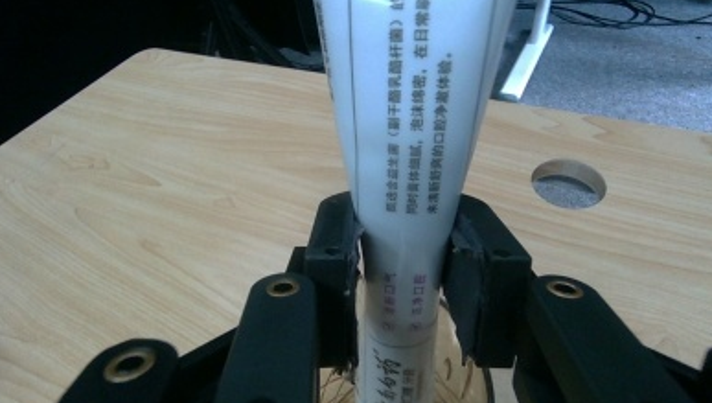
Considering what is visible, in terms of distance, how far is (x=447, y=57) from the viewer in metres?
0.064

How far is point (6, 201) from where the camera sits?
0.376m

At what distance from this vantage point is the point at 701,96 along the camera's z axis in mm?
1142

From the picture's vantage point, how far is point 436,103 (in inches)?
2.71

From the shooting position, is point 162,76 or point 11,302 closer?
point 11,302

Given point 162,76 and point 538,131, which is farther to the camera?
point 162,76

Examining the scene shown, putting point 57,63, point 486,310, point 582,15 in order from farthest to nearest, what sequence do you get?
point 582,15
point 57,63
point 486,310

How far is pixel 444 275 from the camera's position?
9.2 centimetres

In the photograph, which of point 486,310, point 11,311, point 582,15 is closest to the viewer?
point 486,310

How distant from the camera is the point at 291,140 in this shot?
37.1 centimetres

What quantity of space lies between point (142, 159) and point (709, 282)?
0.448 metres

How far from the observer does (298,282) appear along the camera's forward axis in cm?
7.2

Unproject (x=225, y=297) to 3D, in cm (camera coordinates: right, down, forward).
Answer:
(-8.8, 6.4, 26.9)

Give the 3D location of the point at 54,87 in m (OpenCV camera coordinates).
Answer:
(-0.734, -0.277, 0.977)

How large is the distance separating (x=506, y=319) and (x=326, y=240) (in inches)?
1.50

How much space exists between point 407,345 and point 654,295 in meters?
0.207

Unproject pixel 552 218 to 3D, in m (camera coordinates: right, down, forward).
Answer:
(0.134, 0.011, 0.271)

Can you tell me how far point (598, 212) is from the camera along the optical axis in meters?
0.268

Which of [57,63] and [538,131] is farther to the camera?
[57,63]

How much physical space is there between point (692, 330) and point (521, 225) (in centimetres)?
10.5

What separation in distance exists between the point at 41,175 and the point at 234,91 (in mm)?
207

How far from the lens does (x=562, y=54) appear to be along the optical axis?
4.572 feet

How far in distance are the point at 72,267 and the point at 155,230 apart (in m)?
0.066
